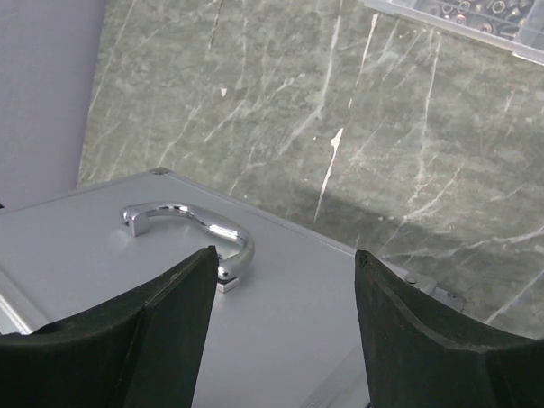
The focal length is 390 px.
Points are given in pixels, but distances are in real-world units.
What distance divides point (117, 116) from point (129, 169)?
3.61 inches

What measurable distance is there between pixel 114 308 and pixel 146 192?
0.805 ft

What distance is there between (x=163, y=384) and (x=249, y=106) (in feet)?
1.34

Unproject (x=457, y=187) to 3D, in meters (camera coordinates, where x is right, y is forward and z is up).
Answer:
(0.158, 0.320, 0.014)

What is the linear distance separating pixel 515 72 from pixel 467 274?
166 mm

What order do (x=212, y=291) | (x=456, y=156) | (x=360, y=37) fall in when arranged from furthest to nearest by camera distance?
(x=360, y=37) > (x=456, y=156) > (x=212, y=291)

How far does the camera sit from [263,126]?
1.493ft

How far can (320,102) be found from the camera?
0.41 m

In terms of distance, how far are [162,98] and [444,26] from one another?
397 millimetres

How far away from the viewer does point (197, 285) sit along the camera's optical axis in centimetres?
12.0

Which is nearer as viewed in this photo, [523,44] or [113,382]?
[113,382]

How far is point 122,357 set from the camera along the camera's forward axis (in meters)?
0.07

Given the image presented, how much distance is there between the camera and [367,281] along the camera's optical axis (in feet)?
0.38

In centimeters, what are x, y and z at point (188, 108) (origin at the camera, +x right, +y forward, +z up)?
(-11.2, 53.7, 12.9)

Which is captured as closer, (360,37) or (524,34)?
(524,34)

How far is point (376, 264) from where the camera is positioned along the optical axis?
120 millimetres

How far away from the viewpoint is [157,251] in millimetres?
254

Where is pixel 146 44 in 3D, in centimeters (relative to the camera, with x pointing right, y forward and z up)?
(-18.7, 59.7, 23.8)

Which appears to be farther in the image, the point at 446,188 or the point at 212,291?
the point at 446,188

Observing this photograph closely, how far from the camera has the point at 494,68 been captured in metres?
0.30

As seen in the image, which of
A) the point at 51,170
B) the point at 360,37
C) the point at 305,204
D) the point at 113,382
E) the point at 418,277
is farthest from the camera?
the point at 51,170

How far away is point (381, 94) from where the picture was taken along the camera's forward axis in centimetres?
36.2

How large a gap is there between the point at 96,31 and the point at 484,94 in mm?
657
